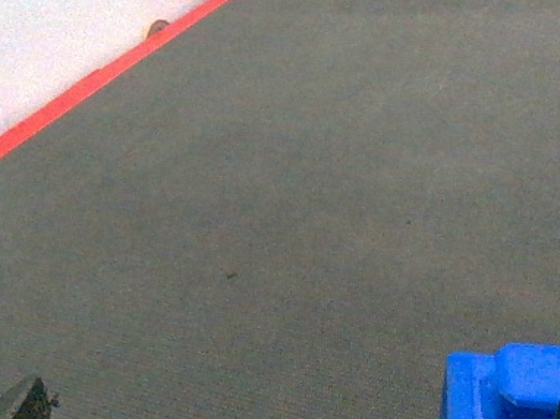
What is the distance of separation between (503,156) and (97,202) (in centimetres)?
30.2

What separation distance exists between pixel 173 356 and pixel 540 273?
0.204 meters

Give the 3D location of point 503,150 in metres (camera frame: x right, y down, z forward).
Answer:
(0.163, -0.043, 0.444)

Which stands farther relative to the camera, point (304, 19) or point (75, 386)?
point (304, 19)

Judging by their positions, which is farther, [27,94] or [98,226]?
[27,94]

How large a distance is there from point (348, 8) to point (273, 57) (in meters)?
0.192

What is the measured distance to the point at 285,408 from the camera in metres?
0.262

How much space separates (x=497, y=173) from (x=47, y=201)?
0.334m

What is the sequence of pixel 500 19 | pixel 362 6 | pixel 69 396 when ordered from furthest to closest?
pixel 362 6 > pixel 500 19 > pixel 69 396

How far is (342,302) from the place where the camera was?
31.8cm

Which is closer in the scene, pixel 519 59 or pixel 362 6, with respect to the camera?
pixel 519 59

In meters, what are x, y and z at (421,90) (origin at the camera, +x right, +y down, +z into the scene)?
(0.127, -0.108, 0.554)

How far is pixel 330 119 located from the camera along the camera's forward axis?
0.520m

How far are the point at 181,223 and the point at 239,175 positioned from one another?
0.232 feet

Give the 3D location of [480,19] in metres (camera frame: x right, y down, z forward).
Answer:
(0.228, -0.217, 0.708)

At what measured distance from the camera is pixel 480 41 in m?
0.646

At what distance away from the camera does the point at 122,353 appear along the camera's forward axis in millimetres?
303

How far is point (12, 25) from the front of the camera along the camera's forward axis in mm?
602

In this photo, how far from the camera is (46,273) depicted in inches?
14.62

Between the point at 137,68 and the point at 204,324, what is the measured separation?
0.457 m

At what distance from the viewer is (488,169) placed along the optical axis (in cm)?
42.2

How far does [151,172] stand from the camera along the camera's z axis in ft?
1.554

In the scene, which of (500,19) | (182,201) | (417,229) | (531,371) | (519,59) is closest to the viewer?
(531,371)
